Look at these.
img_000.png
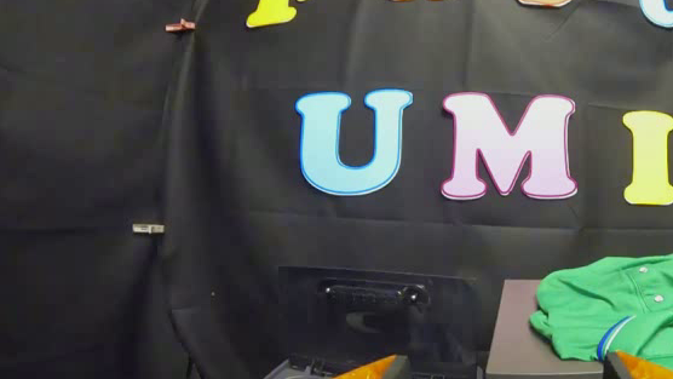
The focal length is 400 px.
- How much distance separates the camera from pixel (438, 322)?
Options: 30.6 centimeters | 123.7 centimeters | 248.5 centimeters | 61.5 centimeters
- 61.5 centimeters
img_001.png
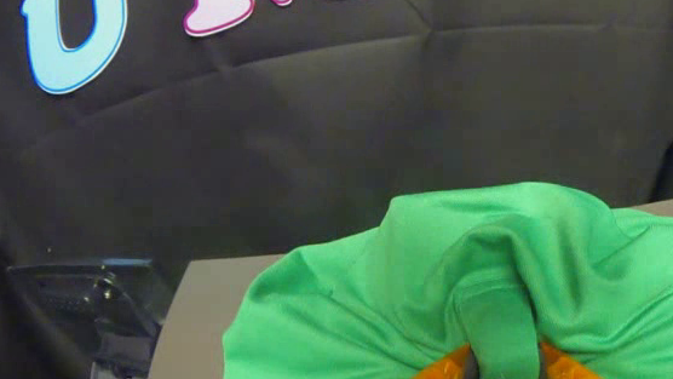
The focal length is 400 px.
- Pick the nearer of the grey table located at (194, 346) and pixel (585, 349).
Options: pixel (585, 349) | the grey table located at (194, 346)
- pixel (585, 349)
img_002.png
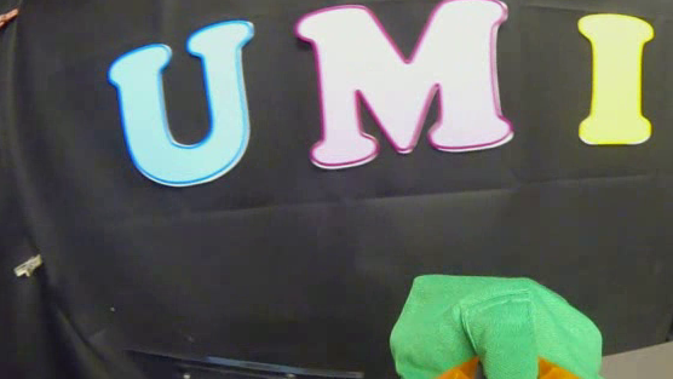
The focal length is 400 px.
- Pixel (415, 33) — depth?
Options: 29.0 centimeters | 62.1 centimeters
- 62.1 centimeters
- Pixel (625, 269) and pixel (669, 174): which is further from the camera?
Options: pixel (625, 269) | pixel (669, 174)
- pixel (625, 269)
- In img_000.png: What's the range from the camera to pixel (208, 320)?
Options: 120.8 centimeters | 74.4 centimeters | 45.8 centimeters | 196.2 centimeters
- 120.8 centimeters
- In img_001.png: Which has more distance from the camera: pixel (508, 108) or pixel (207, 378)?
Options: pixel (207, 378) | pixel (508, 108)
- pixel (508, 108)
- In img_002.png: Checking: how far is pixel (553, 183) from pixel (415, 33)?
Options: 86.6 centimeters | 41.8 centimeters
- 41.8 centimeters
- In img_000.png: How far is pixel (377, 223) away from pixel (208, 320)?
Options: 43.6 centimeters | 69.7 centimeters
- 69.7 centimeters
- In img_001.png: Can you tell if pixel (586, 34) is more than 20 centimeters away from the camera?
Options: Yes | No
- Yes
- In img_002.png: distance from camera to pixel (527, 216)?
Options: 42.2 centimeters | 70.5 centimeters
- 70.5 centimeters
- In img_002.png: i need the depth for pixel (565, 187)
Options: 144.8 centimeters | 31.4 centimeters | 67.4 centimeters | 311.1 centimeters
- 67.4 centimeters
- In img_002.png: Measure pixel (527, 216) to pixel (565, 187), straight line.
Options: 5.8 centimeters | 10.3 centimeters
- 10.3 centimeters
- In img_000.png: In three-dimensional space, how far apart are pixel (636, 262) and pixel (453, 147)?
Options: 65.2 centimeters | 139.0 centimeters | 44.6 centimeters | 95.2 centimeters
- 65.2 centimeters
